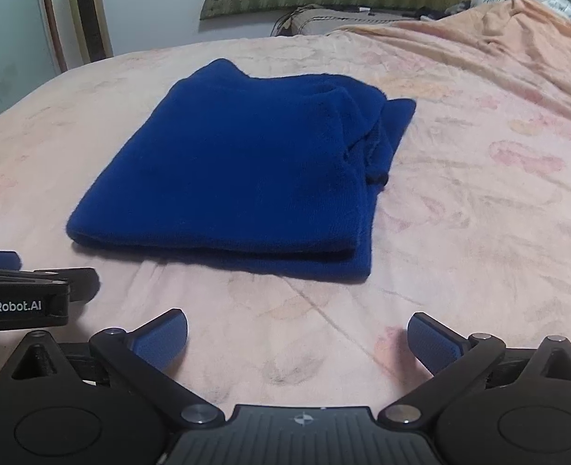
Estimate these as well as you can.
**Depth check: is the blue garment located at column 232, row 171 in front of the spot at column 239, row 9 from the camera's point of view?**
yes

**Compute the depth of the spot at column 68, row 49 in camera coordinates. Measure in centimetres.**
126.7 cm from the camera.

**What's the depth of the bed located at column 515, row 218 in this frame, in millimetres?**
207 mm, roughly.

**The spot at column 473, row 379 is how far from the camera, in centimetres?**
Depth: 6.7 cm.

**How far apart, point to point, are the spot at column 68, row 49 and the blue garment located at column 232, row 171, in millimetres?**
Estimated: 1689 mm.

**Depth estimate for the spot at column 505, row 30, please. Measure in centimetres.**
That's 51.1 cm.

